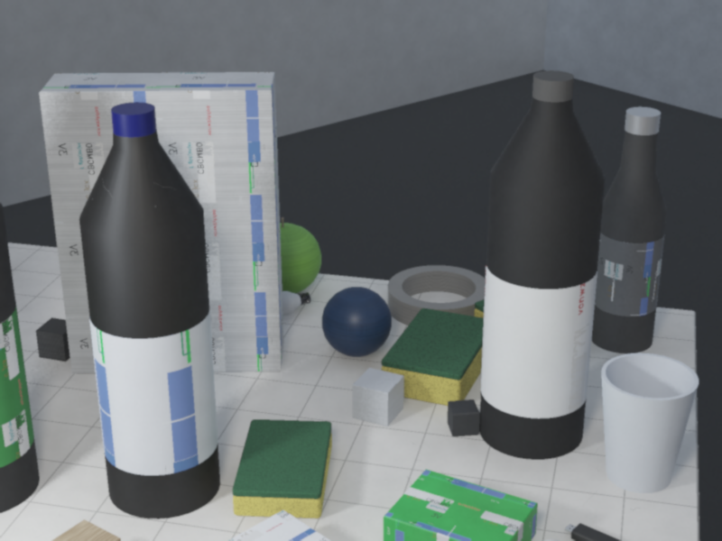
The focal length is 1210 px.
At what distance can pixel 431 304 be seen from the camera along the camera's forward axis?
1203 mm

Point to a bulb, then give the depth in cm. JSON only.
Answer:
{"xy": [293, 301], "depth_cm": 122.7}

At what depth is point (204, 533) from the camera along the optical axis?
0.907m

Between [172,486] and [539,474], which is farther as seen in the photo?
[539,474]

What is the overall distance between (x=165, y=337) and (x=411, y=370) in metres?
0.280

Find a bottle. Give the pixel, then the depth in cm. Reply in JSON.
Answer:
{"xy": [631, 242], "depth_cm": 111.2}

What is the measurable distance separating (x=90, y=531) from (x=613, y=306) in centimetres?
54.0

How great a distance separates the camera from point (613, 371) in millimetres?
961

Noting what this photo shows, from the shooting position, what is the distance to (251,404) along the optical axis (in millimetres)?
1076

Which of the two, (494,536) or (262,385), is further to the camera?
(262,385)

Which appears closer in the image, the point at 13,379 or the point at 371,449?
the point at 13,379

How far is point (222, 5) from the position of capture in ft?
12.831

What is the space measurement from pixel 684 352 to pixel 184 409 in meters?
0.517

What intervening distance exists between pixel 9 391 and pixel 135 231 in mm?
177

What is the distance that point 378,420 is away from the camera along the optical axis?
1.042m

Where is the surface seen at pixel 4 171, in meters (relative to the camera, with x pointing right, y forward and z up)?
(-1.059, 3.606, 0.294)

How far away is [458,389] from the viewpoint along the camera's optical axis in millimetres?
1059

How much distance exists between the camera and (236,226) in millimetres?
1067

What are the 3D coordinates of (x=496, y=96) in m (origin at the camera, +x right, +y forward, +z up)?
(0.523, 4.669, 0.669)
